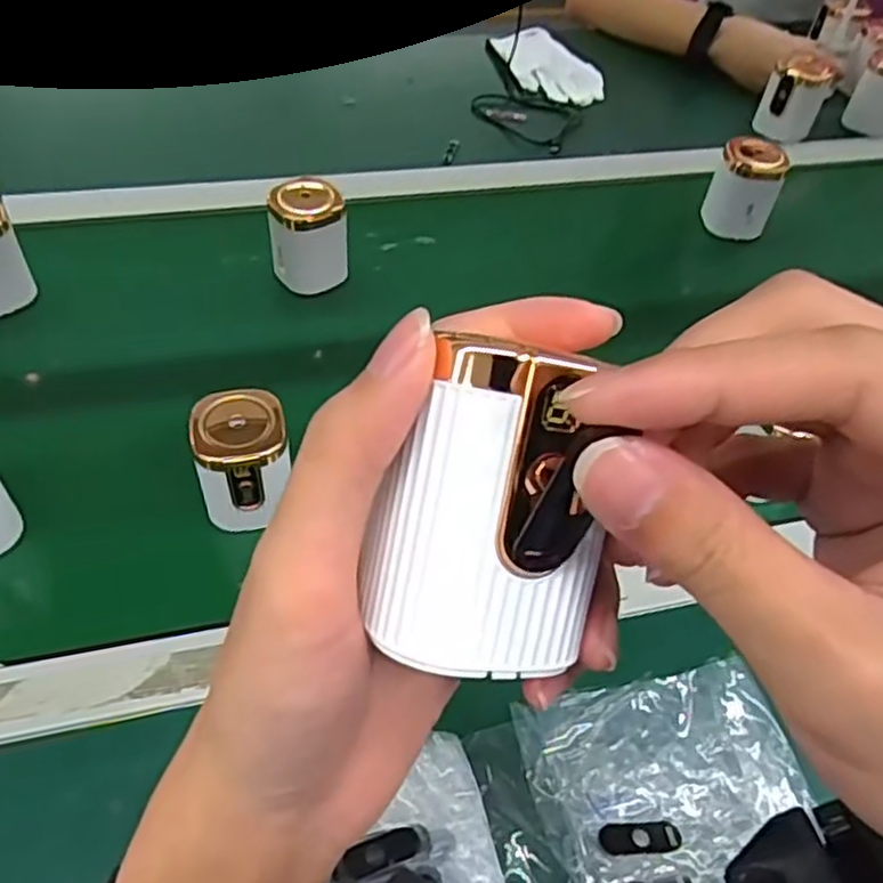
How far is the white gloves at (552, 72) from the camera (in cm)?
92.2
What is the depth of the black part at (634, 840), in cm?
37.9
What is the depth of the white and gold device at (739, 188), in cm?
72.9
